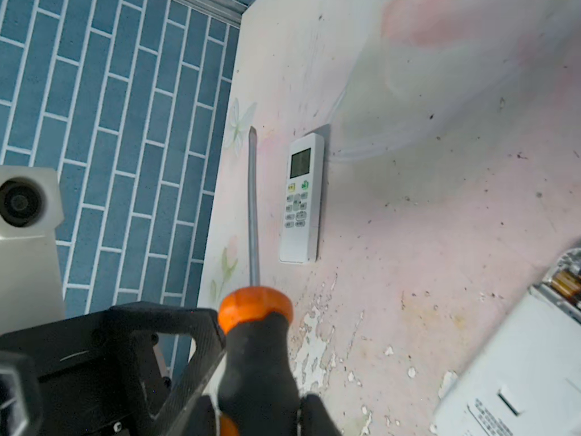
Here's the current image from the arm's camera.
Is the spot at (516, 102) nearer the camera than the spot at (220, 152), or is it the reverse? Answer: The spot at (516, 102).
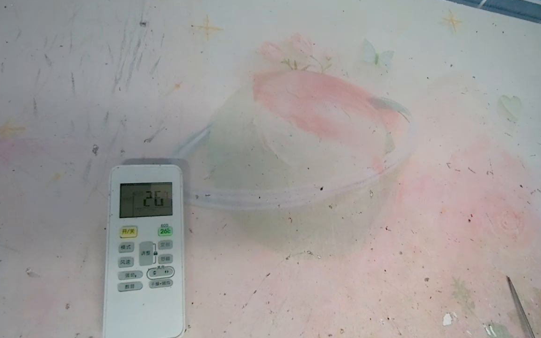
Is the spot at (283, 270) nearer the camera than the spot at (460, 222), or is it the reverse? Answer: The spot at (283, 270).
